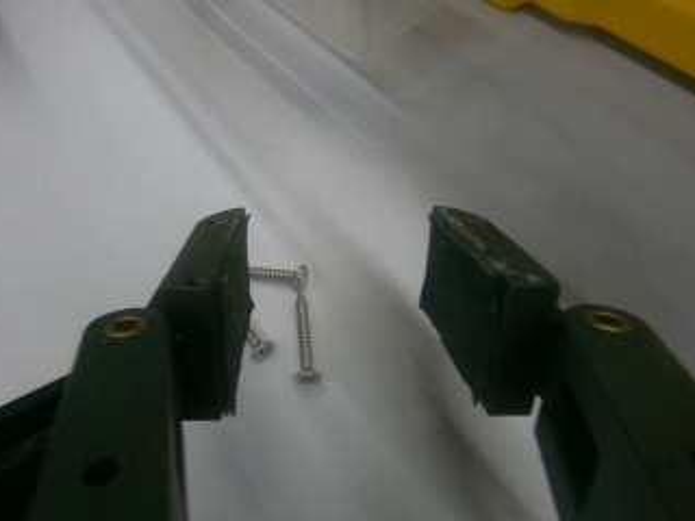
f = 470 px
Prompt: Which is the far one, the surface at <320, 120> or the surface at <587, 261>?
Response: the surface at <320, 120>

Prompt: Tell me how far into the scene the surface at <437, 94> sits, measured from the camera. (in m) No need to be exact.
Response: 0.16 metres

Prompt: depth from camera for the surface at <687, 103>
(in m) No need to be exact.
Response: 0.15 metres

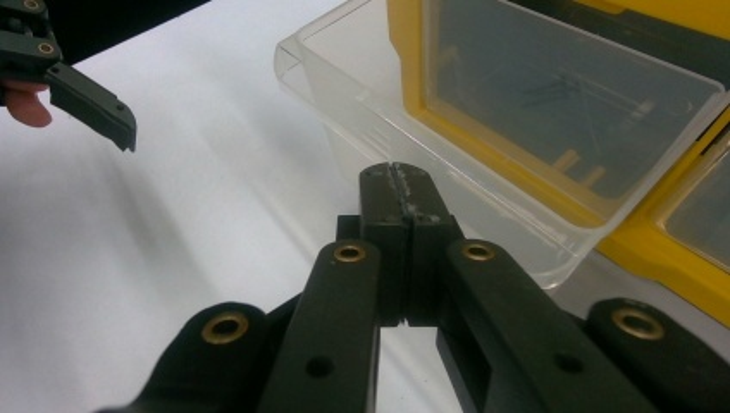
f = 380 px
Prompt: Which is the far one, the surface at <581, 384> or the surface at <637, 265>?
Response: the surface at <637, 265>

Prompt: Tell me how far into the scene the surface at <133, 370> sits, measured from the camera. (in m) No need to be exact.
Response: 0.18 metres

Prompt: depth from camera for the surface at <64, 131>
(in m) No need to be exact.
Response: 0.29 metres

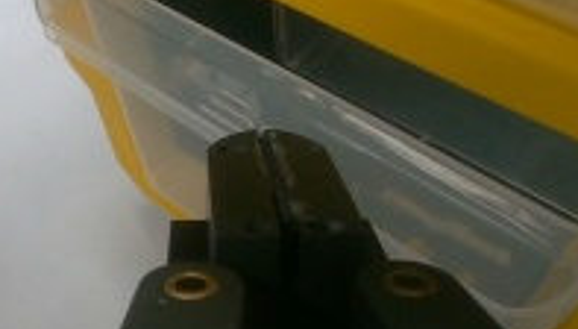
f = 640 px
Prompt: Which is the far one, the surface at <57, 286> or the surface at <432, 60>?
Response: the surface at <57, 286>

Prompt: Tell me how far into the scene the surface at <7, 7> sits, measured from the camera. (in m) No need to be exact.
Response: 0.30 metres

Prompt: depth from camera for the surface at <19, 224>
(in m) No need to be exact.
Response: 0.22 metres

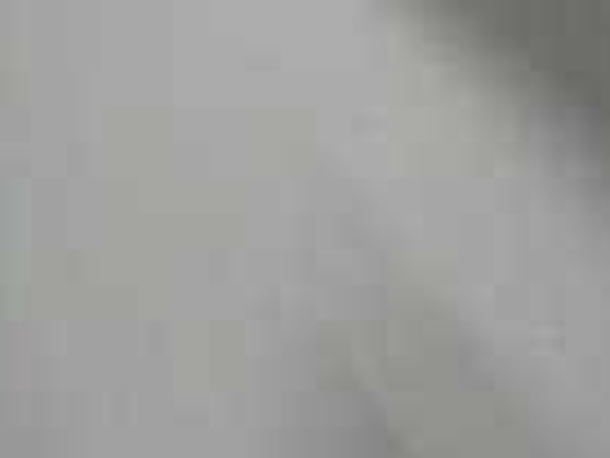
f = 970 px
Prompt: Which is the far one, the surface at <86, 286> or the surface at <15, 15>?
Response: the surface at <15, 15>

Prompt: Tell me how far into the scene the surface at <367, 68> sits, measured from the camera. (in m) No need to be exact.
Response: 0.23 metres

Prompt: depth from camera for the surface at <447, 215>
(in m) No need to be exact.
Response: 0.20 metres

